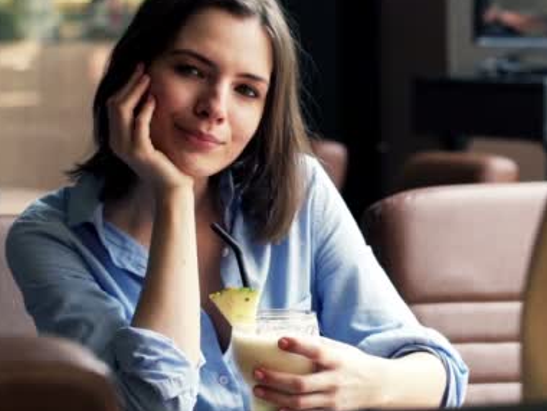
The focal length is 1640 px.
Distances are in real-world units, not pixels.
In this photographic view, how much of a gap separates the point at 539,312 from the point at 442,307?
1301 millimetres

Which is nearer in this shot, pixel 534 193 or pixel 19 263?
pixel 19 263

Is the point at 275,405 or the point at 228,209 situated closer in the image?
the point at 275,405

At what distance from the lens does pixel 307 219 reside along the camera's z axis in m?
2.24

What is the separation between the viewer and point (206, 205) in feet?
7.38

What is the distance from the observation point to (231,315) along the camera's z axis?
1945 mm

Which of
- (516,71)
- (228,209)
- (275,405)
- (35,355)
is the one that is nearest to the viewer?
(35,355)

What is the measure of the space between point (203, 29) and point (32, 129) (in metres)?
5.45

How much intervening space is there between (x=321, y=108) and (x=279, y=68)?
224 inches

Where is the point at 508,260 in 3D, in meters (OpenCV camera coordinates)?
(0.37, 0.09, 2.58)

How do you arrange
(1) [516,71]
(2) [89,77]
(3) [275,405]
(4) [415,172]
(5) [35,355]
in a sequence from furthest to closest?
(2) [89,77]
(1) [516,71]
(4) [415,172]
(3) [275,405]
(5) [35,355]

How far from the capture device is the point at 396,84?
7967 mm

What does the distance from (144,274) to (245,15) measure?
0.36m

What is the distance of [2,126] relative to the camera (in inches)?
292

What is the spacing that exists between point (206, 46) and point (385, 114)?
590 centimetres

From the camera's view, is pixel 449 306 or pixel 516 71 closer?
pixel 449 306

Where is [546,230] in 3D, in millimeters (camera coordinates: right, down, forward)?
(204, 18, 1222)

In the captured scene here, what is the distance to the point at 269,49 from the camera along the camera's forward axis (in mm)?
2176

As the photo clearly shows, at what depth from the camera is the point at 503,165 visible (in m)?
4.00

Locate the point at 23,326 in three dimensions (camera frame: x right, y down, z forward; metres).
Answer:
(-0.37, 0.18, 2.44)

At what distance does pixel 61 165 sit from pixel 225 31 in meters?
5.42

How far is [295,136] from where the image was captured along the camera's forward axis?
2.28m

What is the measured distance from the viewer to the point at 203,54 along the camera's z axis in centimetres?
213
